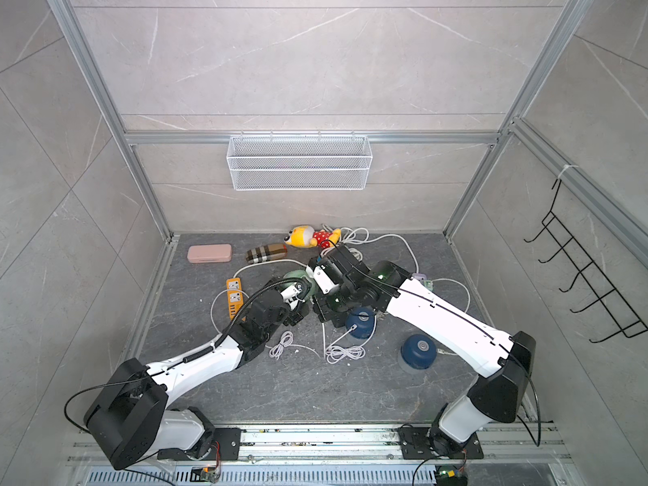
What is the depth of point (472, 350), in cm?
44.8
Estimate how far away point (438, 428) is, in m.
0.652
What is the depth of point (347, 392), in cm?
83.9
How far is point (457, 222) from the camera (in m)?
1.205
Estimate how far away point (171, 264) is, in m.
1.135
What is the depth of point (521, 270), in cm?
90.1
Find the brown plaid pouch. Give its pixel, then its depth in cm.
(272, 251), 112.5 cm
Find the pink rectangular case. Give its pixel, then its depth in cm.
(196, 252), 114.8 cm
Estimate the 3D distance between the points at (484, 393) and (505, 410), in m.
0.034
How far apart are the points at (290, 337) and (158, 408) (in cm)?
53.8
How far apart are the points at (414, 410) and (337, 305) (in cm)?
43.1
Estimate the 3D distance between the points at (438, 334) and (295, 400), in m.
0.494
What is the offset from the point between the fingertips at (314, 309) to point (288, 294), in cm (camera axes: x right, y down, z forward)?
-6.7, -4.3, -3.0
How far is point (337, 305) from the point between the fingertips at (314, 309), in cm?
13.5
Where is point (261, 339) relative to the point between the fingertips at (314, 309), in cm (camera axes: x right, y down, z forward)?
-12.4, 4.5, -11.7
